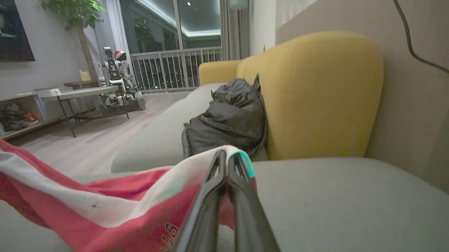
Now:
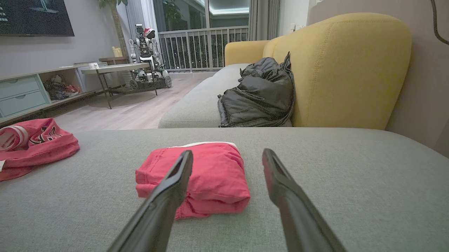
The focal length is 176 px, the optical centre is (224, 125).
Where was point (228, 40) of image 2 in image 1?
[202, 60]
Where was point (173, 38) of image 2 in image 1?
[146, 60]
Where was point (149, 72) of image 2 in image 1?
[120, 95]
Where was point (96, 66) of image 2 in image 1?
[58, 92]
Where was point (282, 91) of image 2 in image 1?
[252, 117]
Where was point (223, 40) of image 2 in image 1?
[197, 61]
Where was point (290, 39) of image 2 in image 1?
[259, 60]
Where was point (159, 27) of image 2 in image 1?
[131, 49]
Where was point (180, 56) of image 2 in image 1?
[154, 77]
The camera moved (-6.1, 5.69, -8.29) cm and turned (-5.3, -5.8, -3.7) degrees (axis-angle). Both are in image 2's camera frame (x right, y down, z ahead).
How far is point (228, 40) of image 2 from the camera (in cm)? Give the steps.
Same point in image 1: (202, 60)
Lens distortion: small
With the camera's turn undone = (202, 60) rotated by (5.3, 5.8, 3.7) degrees = (224, 41)
Disparity in x = 224 − 228 = -4 px, too small to triangulate
Depth by eye ≈ 357.5 cm
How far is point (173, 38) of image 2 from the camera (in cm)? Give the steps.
Same point in image 1: (146, 60)
Lens distortion: small
With the camera's turn undone = (146, 60) rotated by (5.3, 5.8, 3.7) degrees = (169, 39)
Disparity in x = 169 − 173 = -4 px, too small to triangulate
Depth by eye ≈ 371.6 cm
